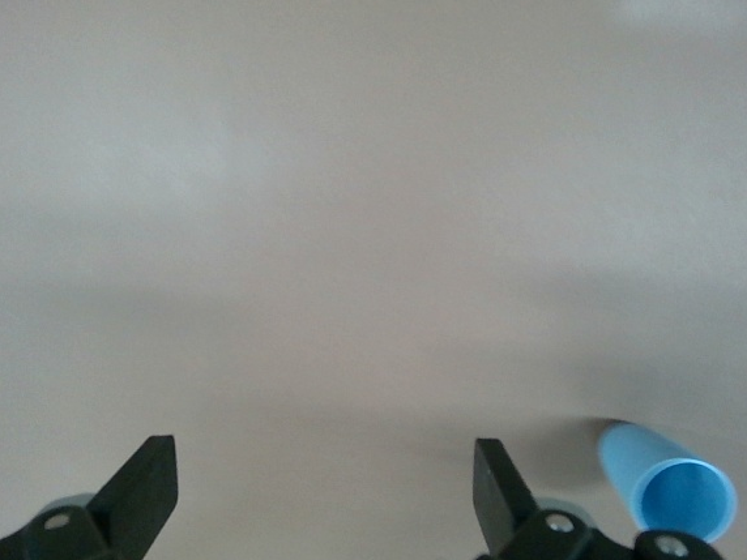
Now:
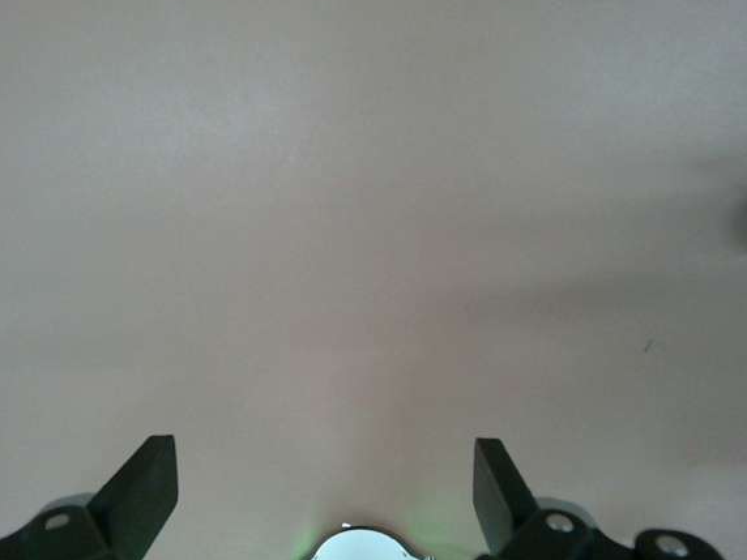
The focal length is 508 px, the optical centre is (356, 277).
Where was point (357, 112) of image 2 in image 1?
[160, 245]
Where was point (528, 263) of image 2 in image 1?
[321, 448]
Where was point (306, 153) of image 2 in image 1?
[100, 274]
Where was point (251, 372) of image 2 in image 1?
out of view
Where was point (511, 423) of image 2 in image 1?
out of view
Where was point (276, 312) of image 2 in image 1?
[38, 437]
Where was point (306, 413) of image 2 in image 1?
hidden
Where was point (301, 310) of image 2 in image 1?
[65, 440]
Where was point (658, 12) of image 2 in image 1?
[497, 214]
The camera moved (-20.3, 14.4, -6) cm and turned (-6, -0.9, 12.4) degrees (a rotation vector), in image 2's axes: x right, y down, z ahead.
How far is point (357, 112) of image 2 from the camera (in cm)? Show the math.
Match in image 1: (160, 245)
Lens distortion: small
Without the rotation = (160, 245) rotated by (6, 0.9, -12.4) degrees = (160, 234)
Parallax in x = 160 - 357 = -197 px
Pixels from centre = 160 - 356 = -196 px
Depth = (focal length * move right - pixels from centre * move ahead) / parallax = (508 * (-20.3) - (-196) * (-6)) / (-197) = (-10312.4 - 1176) / (-197) = -11488.4 / (-197) = 58.3 cm
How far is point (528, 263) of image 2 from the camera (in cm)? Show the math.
Match in image 1: (321, 448)
Lens distortion: small
Without the rotation = (321, 448) rotated by (6, 0.9, -12.4) degrees = (361, 393)
Parallax in x = 361 - 528 = -167 px
Pixels from centre = 361 - 356 = 5 px
Depth = (focal length * move right - pixels from centre * move ahead) / parallax = (508 * (-20.3) - 5 * (-6)) / (-167) = (-10312.4 - (-30)) / (-167) = -10282.4 / (-167) = 61.6 cm
